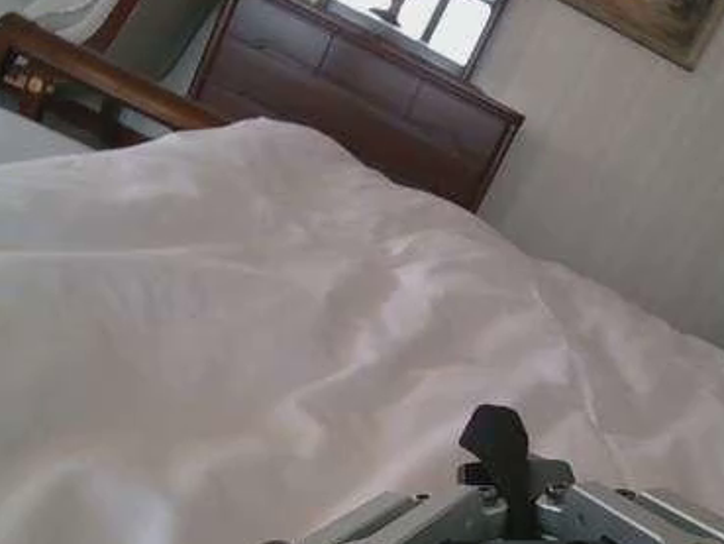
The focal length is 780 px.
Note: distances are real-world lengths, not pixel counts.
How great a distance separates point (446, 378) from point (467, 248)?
0.526 metres

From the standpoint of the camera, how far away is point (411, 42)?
10.820ft

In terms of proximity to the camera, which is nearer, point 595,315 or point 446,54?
point 595,315

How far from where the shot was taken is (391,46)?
2.883 m

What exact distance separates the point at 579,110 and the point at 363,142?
1.041 meters

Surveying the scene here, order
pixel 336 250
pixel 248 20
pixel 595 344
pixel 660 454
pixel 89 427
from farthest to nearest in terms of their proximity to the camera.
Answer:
pixel 248 20 > pixel 595 344 > pixel 336 250 > pixel 660 454 > pixel 89 427

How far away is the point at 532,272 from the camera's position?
3.816 ft

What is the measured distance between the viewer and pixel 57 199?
491 millimetres

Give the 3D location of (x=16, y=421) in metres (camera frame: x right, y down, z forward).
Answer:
(-0.123, 0.054, 0.294)

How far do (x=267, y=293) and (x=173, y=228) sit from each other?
0.268 feet

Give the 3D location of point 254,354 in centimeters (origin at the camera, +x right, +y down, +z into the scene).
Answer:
(-6.1, 4.8, 45.9)

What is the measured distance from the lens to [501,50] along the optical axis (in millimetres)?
3297

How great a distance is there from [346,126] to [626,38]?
1.312 meters

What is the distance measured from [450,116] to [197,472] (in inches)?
105.57

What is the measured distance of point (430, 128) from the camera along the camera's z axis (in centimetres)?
290.9

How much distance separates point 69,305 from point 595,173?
10.656 feet

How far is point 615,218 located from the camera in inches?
134.36

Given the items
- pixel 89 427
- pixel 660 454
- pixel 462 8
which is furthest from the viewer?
pixel 462 8

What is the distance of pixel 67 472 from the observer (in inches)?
11.14

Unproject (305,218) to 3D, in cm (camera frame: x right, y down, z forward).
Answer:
(-5.9, -5.7, 85.3)

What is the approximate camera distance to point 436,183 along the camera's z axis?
295.3 cm

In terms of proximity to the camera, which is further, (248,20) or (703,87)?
(703,87)

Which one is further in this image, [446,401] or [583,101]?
[583,101]
